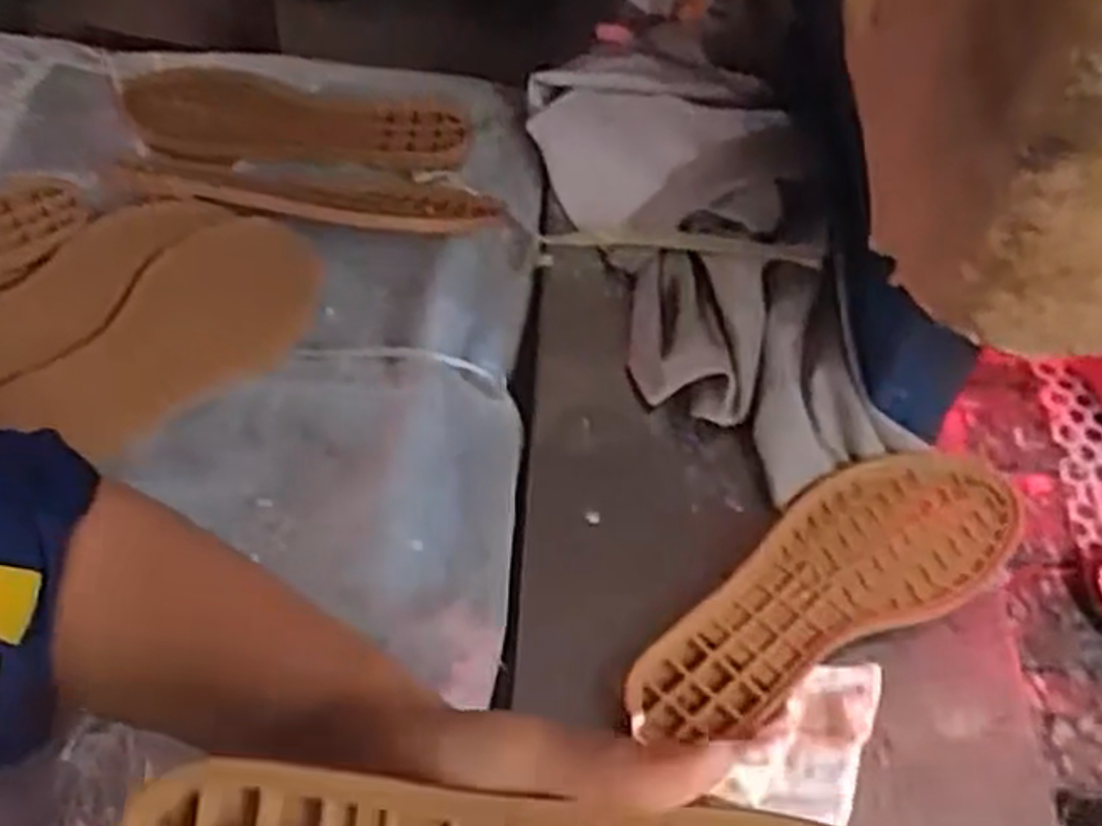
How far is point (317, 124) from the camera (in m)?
0.723
